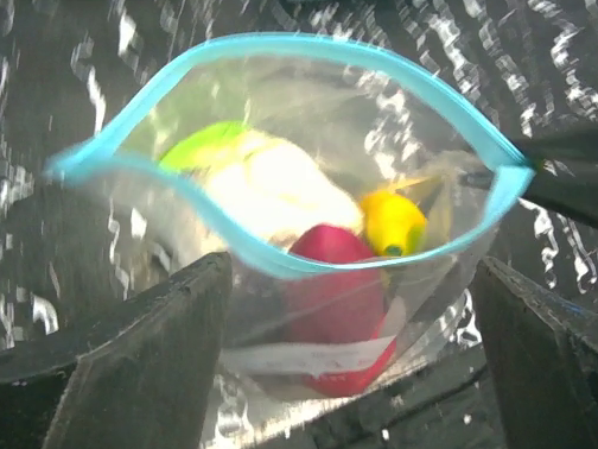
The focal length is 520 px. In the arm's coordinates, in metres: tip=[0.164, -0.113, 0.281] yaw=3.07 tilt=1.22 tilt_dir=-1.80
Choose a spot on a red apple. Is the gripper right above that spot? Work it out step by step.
Red apple: pixel (335, 292)
Going straight down, the gripper lands at: (281, 297)
Offset right in the image ≈ 0.020 m
Offset up in the image ≈ 0.001 m
Image right, in the arm's axes = (cos(yaw), sin(yaw)) = (cos(3.07), sin(3.07)) = (-0.997, 0.072)
Image up, in the arm's axes = (-sin(yaw), cos(yaw)) = (-0.072, -0.997)
Move = offset right × image right + offset up × image up = 0.020 × (-0.997, 0.072) + 0.001 × (-0.072, -0.997) = (-0.020, 0.000) m
Goal = tip + move = (0.164, -0.113) + (-0.020, 0.000) = (0.144, -0.113) m
Length of the move = √((-0.020)² + 0.000²) = 0.02000 m
Lined up (within 0.02 m)? 0.02000 ≥ 0.02, so no
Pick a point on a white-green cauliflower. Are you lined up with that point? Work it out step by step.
White-green cauliflower: pixel (262, 188)
Going straight down, the gripper lands at: (281, 297)
Offset right in the image ≈ -0.004 m
Offset up in the image ≈ 0.060 m
Image right, in the arm's axes = (cos(yaw), sin(yaw)) = (cos(3.07), sin(3.07)) = (-0.997, 0.072)
Image up, in the arm's axes = (-sin(yaw), cos(yaw)) = (-0.072, -0.997)
Move = offset right × image right + offset up × image up = -0.004 × (-0.997, 0.072) + 0.060 × (-0.072, -0.997) = (0.000, -0.060) m
Goal = tip + move = (0.164, -0.113) + (0.000, -0.060) = (0.164, -0.173) m
Length of the move = √(0.000² + (-0.060)²) = 0.060 m
Lined up (within 0.02 m)? 0.060 ≥ 0.02, so no
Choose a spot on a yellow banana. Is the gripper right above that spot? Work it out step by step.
Yellow banana: pixel (395, 223)
Going straight down, the gripper lands at: (281, 297)
Offset right in the image ≈ 0.058 m
Offset up in the image ≈ 0.040 m
Image right, in the arm's axes = (cos(yaw), sin(yaw)) = (cos(3.07), sin(3.07)) = (-0.997, 0.072)
Image up, in the arm's axes = (-sin(yaw), cos(yaw)) = (-0.072, -0.997)
Move = offset right × image right + offset up × image up = 0.058 × (-0.997, 0.072) + 0.040 × (-0.072, -0.997) = (-0.061, -0.036) m
Goal = tip + move = (0.164, -0.113) + (-0.061, -0.036) = (0.103, -0.149) m
Length of the move = √((-0.061)² + (-0.036)²) = 0.071 m
Lined up (within 0.02 m)? 0.071 ≥ 0.02, so no
